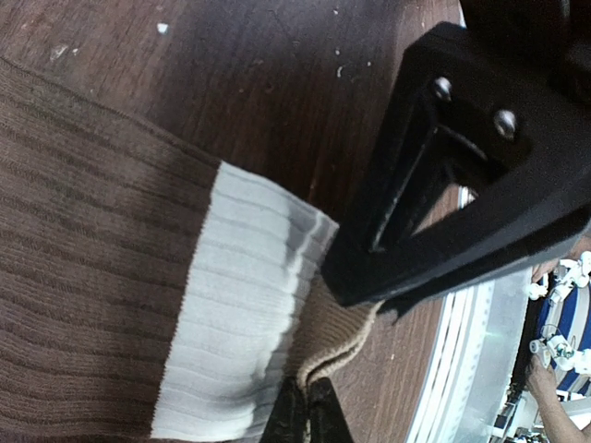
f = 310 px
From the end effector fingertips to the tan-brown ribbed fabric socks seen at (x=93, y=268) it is 74 mm.
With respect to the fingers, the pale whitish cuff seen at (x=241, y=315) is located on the left.
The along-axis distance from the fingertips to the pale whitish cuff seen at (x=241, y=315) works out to 5 mm.
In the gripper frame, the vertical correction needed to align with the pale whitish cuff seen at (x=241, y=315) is 29 mm up.
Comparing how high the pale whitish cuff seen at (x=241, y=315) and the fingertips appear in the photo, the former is higher.
